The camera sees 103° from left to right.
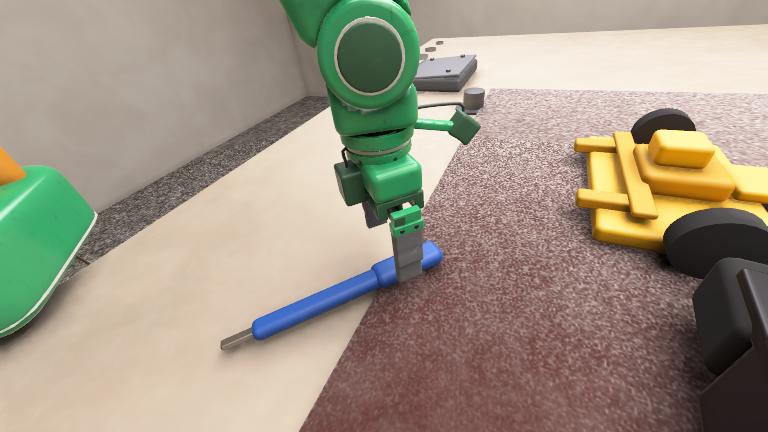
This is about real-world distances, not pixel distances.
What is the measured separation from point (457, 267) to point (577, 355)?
0.161 m

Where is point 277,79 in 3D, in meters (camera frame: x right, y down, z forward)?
(-1.133, -1.452, 3.245)

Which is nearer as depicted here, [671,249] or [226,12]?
[671,249]

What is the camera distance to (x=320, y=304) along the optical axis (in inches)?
14.81

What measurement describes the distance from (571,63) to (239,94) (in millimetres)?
2749

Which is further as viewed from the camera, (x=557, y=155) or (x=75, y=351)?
(x=557, y=155)

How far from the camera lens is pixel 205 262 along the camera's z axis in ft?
1.618

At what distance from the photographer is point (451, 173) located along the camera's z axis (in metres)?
0.609

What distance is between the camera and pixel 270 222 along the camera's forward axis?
559mm

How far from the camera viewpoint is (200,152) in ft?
8.625

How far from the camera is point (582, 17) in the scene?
7.374 feet

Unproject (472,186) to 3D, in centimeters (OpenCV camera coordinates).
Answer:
(16.4, -5.5, 56.6)

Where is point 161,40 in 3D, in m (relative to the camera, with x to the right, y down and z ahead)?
(-1.612, -1.272, 2.212)

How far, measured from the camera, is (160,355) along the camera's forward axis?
1.217 ft

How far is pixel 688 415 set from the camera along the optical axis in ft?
0.863

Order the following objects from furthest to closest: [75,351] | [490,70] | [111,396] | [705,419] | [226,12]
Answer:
1. [226,12]
2. [490,70]
3. [75,351]
4. [111,396]
5. [705,419]

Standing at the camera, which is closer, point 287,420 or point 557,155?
point 287,420

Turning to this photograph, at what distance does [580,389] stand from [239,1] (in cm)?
349.1

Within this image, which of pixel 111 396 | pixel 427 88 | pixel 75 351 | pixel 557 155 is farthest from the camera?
pixel 427 88

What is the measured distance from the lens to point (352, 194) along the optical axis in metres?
0.300

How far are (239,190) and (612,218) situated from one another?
676 mm

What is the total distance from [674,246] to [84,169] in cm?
278.8

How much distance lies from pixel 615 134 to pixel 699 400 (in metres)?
0.463
